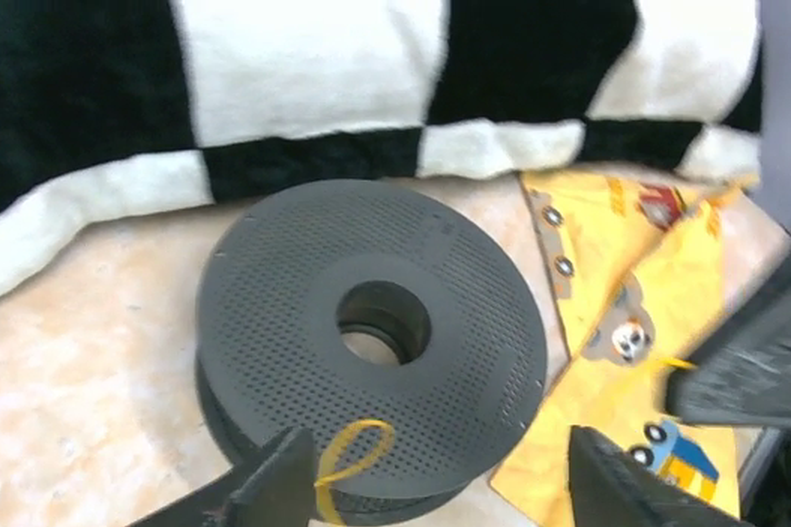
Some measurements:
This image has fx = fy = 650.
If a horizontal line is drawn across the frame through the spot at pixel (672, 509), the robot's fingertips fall above it.
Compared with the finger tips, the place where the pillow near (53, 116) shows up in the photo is higher.
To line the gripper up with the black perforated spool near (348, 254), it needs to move 54 millimetres to the left.
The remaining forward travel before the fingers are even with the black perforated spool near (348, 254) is 207 millimetres.
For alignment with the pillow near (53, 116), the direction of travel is left.
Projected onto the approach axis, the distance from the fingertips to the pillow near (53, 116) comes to 217 millimetres.
